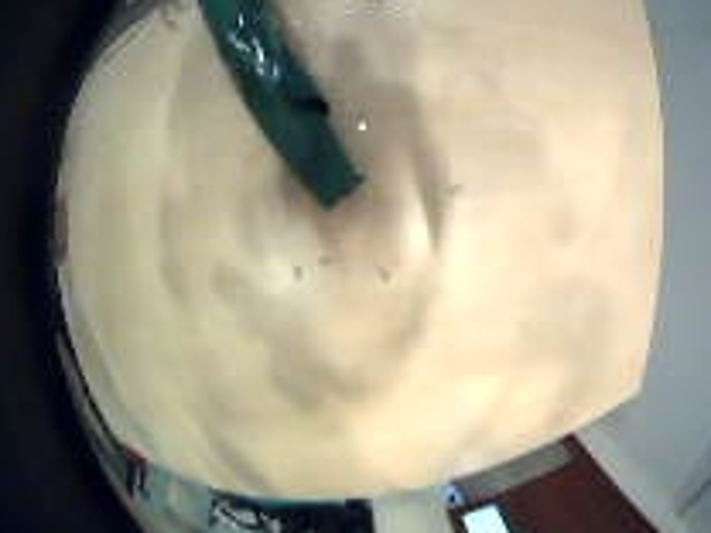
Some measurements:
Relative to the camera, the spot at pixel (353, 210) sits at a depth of seventeen centimetres.
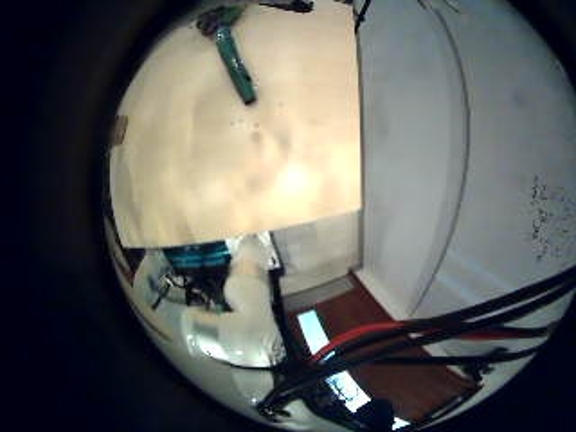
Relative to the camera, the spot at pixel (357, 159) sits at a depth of thirty-nine centimetres.
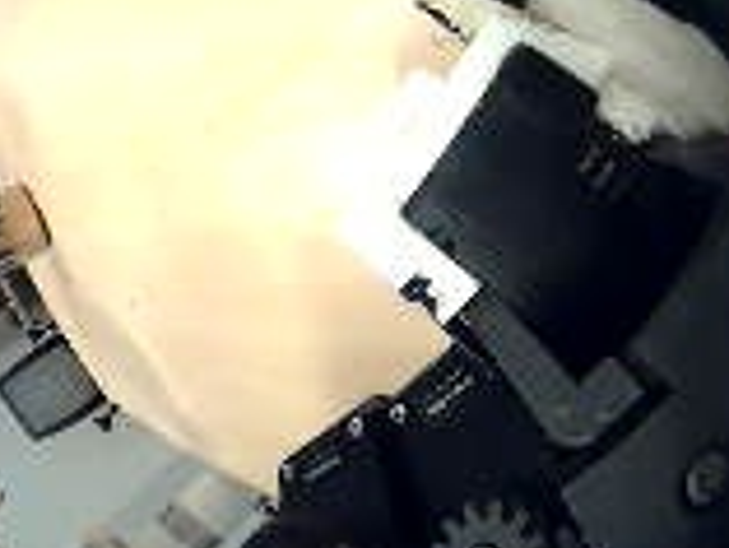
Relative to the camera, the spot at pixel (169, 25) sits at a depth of eleven centimetres.
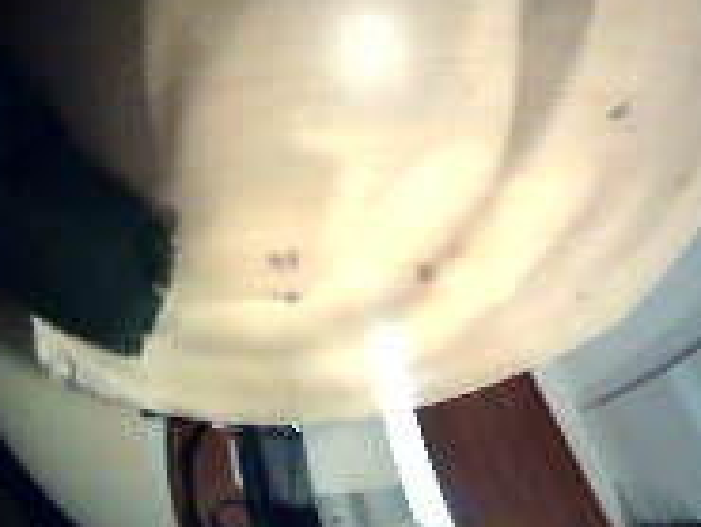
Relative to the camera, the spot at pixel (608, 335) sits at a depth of eighty-two centimetres.
